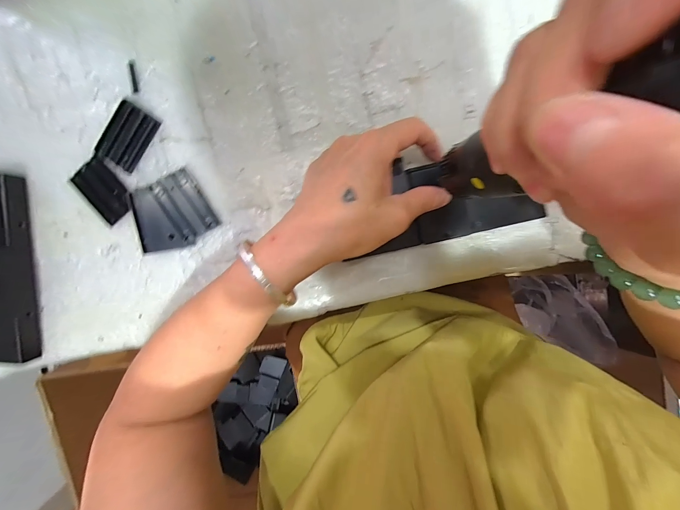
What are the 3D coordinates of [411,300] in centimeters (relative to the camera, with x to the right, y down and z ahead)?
(8.8, 5.6, 35.4)

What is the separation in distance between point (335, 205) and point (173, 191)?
16.0 centimetres

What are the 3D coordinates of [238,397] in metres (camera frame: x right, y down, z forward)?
(-0.315, 0.444, 0.893)

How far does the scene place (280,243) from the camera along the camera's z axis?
177 mm

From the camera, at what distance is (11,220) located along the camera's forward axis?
246 mm

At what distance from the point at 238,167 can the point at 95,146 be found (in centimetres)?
12.1

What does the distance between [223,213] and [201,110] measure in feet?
0.292

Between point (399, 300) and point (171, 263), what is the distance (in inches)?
9.84

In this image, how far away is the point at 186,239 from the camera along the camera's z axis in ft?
0.824

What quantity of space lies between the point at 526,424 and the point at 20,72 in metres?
0.461

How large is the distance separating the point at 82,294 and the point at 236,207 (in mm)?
165

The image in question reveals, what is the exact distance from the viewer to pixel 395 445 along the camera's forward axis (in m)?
0.159

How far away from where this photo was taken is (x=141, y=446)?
0.640ft

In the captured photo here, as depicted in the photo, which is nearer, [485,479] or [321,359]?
[485,479]

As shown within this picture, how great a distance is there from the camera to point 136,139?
0.245 metres

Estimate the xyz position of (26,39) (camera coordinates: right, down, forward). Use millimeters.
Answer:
(-266, -183, 243)

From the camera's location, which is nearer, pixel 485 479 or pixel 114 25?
pixel 485 479

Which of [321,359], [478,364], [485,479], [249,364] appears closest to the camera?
[485,479]

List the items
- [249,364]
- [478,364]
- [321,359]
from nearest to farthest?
1. [478,364]
2. [321,359]
3. [249,364]

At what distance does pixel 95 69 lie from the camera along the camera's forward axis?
24.2 centimetres

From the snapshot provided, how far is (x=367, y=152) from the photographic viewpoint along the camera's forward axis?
0.571 feet

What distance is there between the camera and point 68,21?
23.6cm
